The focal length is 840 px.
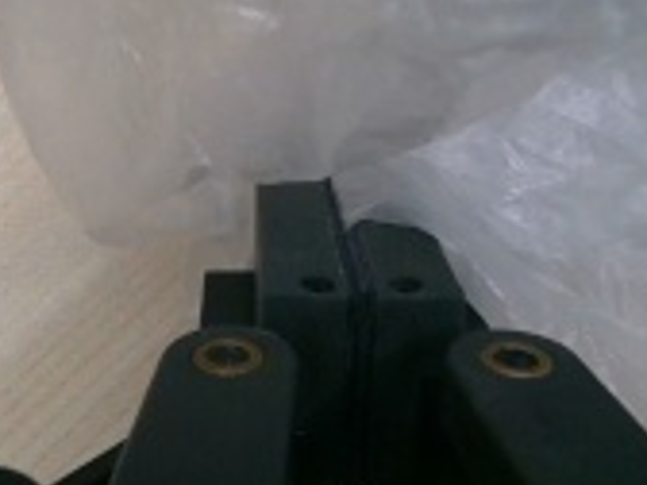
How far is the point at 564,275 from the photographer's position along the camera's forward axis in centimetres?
11.7

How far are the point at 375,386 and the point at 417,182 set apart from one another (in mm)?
39

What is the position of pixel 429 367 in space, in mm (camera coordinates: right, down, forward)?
(10, 12, 85)

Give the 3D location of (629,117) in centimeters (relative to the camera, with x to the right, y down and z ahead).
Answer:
(4.3, -1.8, 12.0)

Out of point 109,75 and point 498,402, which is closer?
point 498,402

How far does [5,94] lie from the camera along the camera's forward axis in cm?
12.6

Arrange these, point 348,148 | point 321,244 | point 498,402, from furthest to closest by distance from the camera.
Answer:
point 348,148 > point 321,244 > point 498,402

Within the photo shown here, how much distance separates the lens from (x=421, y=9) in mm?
120

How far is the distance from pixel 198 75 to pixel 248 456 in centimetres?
6.5

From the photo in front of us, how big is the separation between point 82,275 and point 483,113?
0.064m

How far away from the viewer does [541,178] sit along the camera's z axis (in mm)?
117

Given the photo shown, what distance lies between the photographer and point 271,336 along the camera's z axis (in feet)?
0.261

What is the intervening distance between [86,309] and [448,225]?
56mm

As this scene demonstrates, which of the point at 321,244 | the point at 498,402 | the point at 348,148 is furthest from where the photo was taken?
the point at 348,148

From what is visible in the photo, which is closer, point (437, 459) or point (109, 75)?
point (437, 459)

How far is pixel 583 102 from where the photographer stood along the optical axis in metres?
0.121

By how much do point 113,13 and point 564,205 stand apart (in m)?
0.068

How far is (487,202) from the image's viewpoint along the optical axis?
0.116 metres

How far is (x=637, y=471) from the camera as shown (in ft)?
0.206

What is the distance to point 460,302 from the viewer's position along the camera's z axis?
0.277 feet

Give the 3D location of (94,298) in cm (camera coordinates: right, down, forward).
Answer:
(-3.5, 0.9, 12.7)

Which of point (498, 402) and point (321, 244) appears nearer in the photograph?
point (498, 402)

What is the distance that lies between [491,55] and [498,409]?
6.5 centimetres
